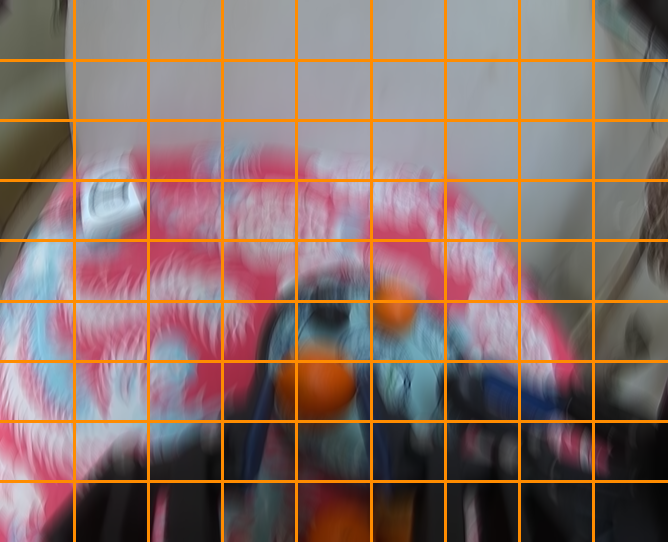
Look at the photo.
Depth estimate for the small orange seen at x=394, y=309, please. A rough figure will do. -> 0.20 m
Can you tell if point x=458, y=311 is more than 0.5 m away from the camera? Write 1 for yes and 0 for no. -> 0
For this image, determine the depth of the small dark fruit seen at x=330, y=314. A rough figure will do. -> 0.18 m
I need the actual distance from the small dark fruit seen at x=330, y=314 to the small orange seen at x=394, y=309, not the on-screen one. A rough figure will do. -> 0.04 m
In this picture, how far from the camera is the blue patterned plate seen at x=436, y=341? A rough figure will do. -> 0.21 m
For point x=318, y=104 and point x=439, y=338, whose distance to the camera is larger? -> point x=318, y=104
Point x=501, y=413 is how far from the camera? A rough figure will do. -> 0.11 m
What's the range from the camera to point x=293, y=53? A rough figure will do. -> 0.26 m
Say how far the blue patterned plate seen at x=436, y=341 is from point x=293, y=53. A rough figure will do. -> 0.31 m
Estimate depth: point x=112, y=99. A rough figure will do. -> 0.22 m
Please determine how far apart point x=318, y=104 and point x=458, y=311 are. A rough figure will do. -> 0.27 m
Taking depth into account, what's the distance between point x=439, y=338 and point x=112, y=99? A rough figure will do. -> 0.40 m
